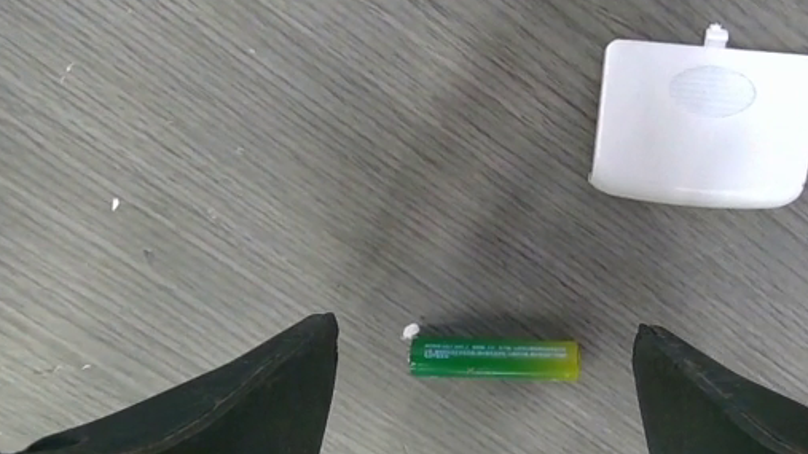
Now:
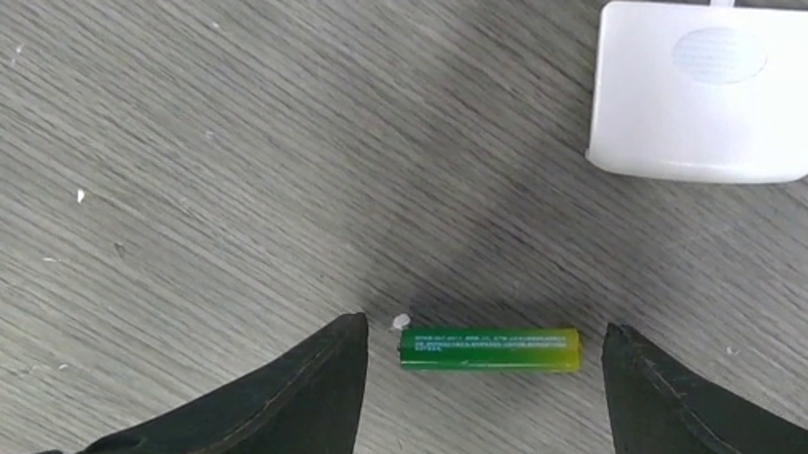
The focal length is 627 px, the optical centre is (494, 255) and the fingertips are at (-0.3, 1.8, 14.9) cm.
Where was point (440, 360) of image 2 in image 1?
[447, 368]
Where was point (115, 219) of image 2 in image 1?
[146, 226]
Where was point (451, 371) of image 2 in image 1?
[456, 379]
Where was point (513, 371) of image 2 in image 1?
[515, 380]
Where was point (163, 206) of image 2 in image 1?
[192, 216]
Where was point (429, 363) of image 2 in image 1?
[436, 371]
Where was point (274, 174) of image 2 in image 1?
[299, 189]
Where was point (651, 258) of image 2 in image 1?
[646, 276]
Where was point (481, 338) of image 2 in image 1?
[487, 347]
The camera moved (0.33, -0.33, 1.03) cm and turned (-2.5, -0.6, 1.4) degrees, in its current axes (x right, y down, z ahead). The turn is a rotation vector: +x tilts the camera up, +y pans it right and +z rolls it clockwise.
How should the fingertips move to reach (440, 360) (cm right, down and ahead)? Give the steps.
Match in image 1: (447, 368)
Lens distortion: small
Without the rotation = (447, 368) rotated by (2.5, 0.6, -1.4) degrees = (456, 341)
Shift in y = 341 - 360 = -19 px
Pixels from centre = 341 - 255 = 86 px
Depth = (focal length * move down - pixels from centre * move ahead) / shift = (627 * (-0.33) - 86 * 1.03) / (-19) = (-206.91 - 88.58) / (-19) = -295.49 / (-19) = 15.6 cm
Right of the camera = (x - centre x) * depth / focal length = (440 - 494) * 15.6 / 627 = -1.3 cm
Down from the camera = (y - centre y) * depth / focal length = (360 - 255) * 15.6 / 627 = 2.6 cm
Offset = (right, down, depth) - fingertips = (-1.3, 2.6, 15.6) - (-0.3, 1.8, 14.9) = (-1.0, 0.8, 0.7) cm
Between the fingers? maybe
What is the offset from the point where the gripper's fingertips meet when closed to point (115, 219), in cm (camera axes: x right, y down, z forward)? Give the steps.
Match in image 1: (146, 226)
Lens distortion: small
Without the rotation = (146, 226) rotated by (2.5, 0.6, -1.4) degrees = (153, 207)
Shift in x = 153 - 115 = 38 px
Pixels from centre = 153 - 494 = -341 px
Depth = (focal length * move right - pixels from centre * move ahead) / shift = (627 * 0.33 - (-341) * 1.03) / 38 = (206.91 - (-351.23)) / 38 = 558.14 / 38 = 14.7 cm
Right of the camera = (x - centre x) * depth / focal length = (115 - 494) * 14.7 / 627 = -8.9 cm
Down from the camera = (y - centre y) * depth / focal length = (219 - 255) * 14.7 / 627 = -0.8 cm
Offset = (right, down, depth) - fingertips = (-8.9, -0.8, 14.7) - (-0.3, 1.8, 14.9) = (-8.6, -2.6, -0.2) cm
Between the fingers? no
